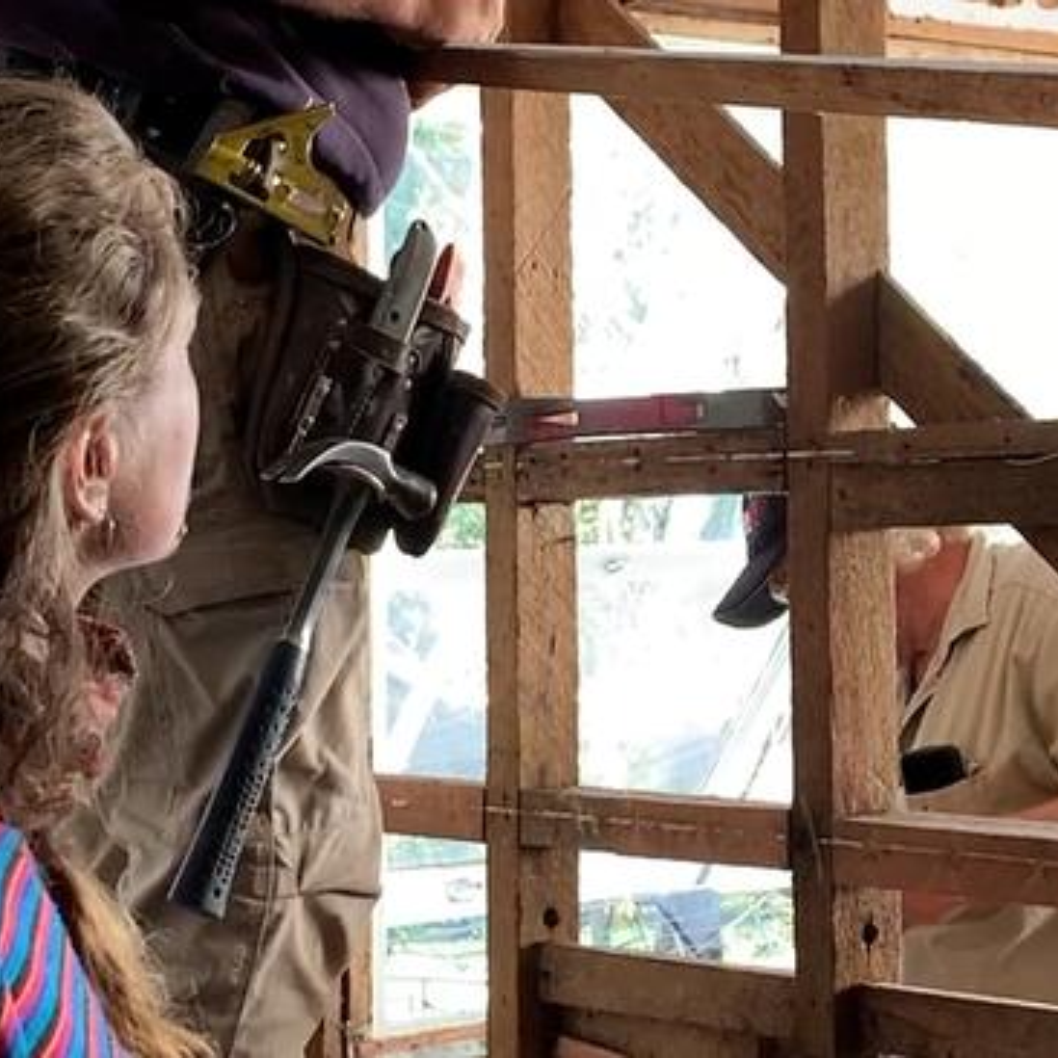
Q1. Camera distance of the person in tan shirt near column 1004, row 735?
A1. 3.59 m

Q2. If you stretched a string from the tool pouch near column 359, row 394 straight to the person in tan shirt near column 1004, row 735, how long would it be?
A2. 1.18 m

Q3. What's the camera depth reading for the tool pouch near column 359, row 394?
A3. 2.64 m

